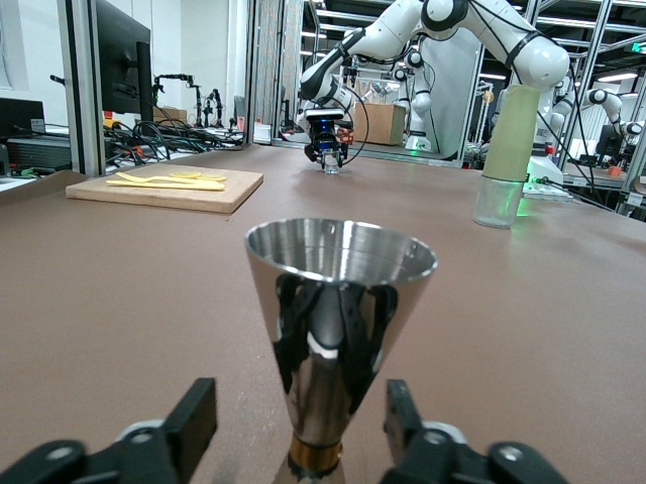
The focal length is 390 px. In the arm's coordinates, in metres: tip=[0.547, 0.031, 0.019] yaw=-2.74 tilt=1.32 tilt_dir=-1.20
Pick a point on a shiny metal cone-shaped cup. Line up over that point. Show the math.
Shiny metal cone-shaped cup: pixel (339, 282)
Where the gripper would land: (297, 453)
Gap right in the picture ≈ 0.005 m
Gap up in the picture ≈ -0.067 m (measured in the arm's xy plane; from this camera angle, the point appears above the landing spot)
Picture right, in the arm's axes = (cos(yaw), sin(yaw)) = (cos(-2.74), sin(-2.74)) = (-0.920, -0.391)
Picture up, in the arm's axes = (-sin(yaw), cos(yaw)) = (0.391, -0.920)
Move = gap right × picture right + gap up × picture up = 0.005 × (-0.920, -0.391) + (-0.067) × (0.391, -0.920) = (-0.031, 0.060) m
Goal = tip + move = (0.547, 0.031) + (-0.031, 0.060) = (0.516, 0.091) m
Length of the move = √((-0.031)² + 0.060²) = 0.068 m
Lined up to begin with (within 0.02 m)? 0.068 ≥ 0.02, so no
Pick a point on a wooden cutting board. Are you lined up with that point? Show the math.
Wooden cutting board: pixel (205, 204)
Where the gripper would land: (297, 453)
Gap right in the picture ≈ -0.161 m
Gap up in the picture ≈ 0.417 m
Picture right, in the arm's axes = (cos(yaw), sin(yaw)) = (cos(-2.74), sin(-2.74)) = (-0.920, -0.391)
Picture up, in the arm's axes = (-sin(yaw), cos(yaw)) = (0.391, -0.920)
Move = gap right × picture right + gap up × picture up = -0.161 × (-0.920, -0.391) + 0.417 × (0.391, -0.920) = (0.311, -0.321) m
Goal = tip + move = (0.547, 0.031) + (0.311, -0.321) = (0.858, -0.290) m
Length of the move = √(0.311² + (-0.321)²) = 0.447 m
Lined up (within 0.02 m)? 0.447 ≥ 0.02, so no
